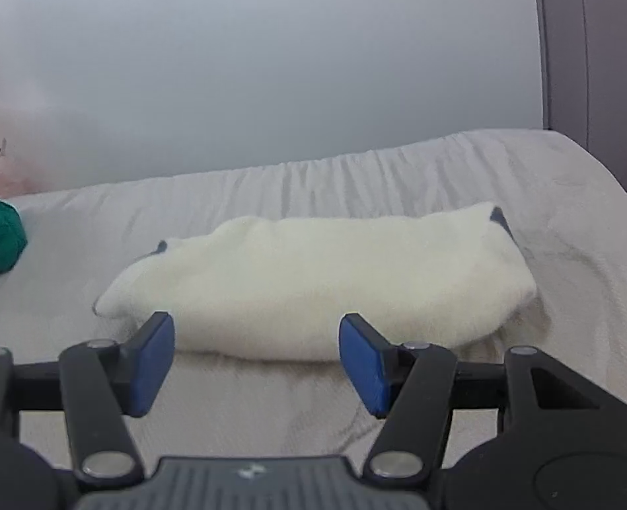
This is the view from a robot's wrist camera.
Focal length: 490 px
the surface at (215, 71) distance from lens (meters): 1.8
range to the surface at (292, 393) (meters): 0.5
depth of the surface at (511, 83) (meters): 1.8
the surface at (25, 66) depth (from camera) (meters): 1.8
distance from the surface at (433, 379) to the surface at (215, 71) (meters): 1.9
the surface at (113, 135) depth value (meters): 1.9
